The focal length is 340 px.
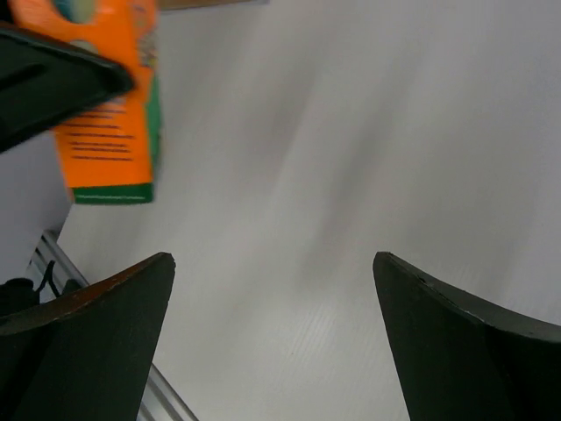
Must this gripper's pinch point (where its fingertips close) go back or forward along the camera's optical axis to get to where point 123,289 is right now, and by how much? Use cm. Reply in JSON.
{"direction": "back", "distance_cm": 4.7}

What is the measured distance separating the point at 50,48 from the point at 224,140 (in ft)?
0.953

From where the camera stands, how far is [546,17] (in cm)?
24.8

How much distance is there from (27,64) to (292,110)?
266 millimetres

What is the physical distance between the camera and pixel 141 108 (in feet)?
0.570

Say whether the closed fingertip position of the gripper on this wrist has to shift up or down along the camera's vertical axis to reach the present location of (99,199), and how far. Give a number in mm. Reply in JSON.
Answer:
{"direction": "up", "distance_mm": 28}

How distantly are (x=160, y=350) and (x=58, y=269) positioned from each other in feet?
1.142

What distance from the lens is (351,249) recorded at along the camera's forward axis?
0.294 meters

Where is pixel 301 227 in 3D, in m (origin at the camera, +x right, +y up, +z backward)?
(0.020, -0.014, -0.332)

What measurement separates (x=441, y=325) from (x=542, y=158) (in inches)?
7.98

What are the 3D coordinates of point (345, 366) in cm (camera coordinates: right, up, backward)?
(5.2, -12.2, -27.3)

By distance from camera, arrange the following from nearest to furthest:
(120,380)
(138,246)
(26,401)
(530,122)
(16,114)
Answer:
(26,401)
(120,380)
(16,114)
(530,122)
(138,246)

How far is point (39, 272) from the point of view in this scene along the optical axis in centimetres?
67.9

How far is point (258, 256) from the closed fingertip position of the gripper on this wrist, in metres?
0.208

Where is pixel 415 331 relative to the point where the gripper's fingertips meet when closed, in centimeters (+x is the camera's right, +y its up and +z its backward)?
(4.6, -1.7, 4.2)

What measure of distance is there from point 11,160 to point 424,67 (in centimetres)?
71.8

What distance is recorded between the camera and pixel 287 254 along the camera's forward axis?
13.11 inches

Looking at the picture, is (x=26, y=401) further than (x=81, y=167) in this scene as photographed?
No

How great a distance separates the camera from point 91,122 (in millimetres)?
172

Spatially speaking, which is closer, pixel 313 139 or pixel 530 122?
pixel 530 122

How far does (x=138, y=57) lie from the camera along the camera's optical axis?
16.2 cm

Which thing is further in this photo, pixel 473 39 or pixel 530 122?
pixel 473 39

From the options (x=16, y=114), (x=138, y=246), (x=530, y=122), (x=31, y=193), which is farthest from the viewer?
(x=31, y=193)

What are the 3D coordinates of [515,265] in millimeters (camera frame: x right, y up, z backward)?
(154, -34, -222)

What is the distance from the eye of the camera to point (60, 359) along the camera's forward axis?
0.074 metres

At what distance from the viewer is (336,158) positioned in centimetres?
32.7

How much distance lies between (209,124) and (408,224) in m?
0.302
